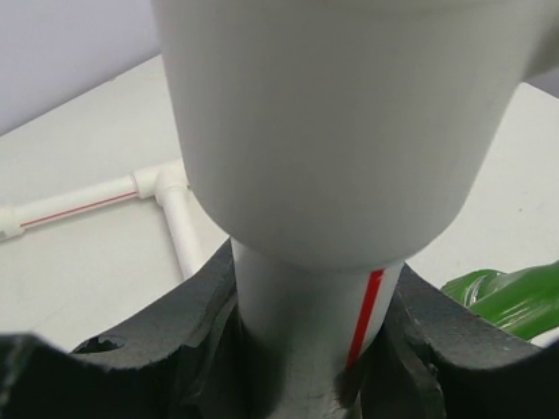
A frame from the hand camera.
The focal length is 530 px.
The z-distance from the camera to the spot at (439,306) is 0.090 meters.
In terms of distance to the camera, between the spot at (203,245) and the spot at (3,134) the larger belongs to the spot at (3,134).
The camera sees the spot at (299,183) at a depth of 0.063 meters.
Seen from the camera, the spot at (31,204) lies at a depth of 0.550 meters.
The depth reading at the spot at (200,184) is 0.073 meters.
